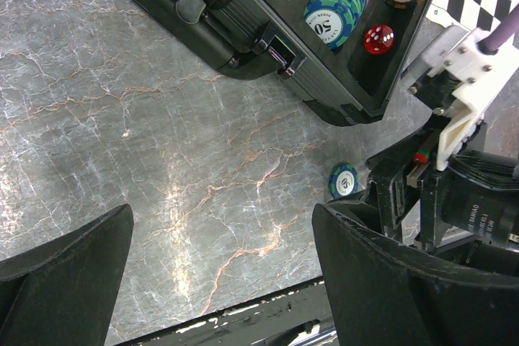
To grasp the red die seen at column 379, row 39, what opening width is needed? (in millimeters) Return JSON. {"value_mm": 24}
which of the red die seen at column 379, row 39 and the case seen at column 251, row 36 does the camera see from farther away
Return JSON. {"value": "red die"}
